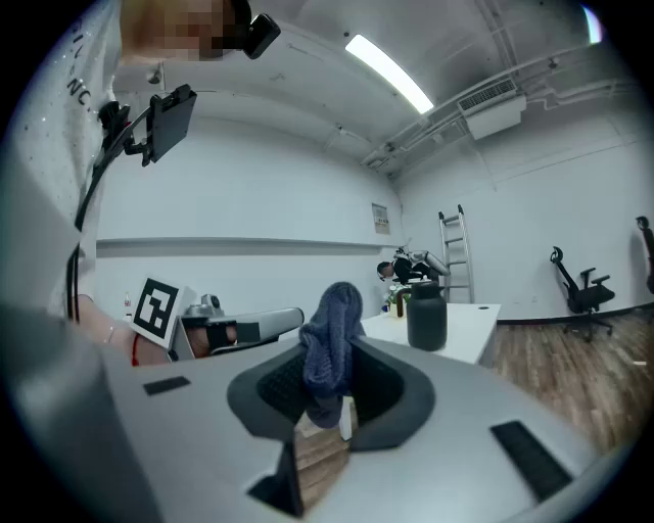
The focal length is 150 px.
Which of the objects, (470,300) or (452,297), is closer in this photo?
(470,300)

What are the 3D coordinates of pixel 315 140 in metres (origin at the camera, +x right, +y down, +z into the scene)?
(-0.249, -1.978, 2.173)

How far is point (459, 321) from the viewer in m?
0.584

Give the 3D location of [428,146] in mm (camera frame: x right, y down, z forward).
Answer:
(1951, -2259, 2350)

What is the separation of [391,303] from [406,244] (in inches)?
101.50

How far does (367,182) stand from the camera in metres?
2.705

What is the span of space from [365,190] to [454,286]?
7.376 ft

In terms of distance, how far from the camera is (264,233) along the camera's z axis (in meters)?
1.606

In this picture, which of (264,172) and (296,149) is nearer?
(264,172)

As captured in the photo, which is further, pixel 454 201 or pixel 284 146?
pixel 454 201

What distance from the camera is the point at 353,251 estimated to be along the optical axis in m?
2.398

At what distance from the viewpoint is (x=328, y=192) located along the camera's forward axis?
217.2cm

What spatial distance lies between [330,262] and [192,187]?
1919 mm

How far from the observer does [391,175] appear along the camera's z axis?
10.251ft

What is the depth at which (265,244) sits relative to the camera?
171.8 centimetres

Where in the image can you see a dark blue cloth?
[333, 325]

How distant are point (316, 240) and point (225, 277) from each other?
1.137m

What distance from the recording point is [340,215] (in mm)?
2226
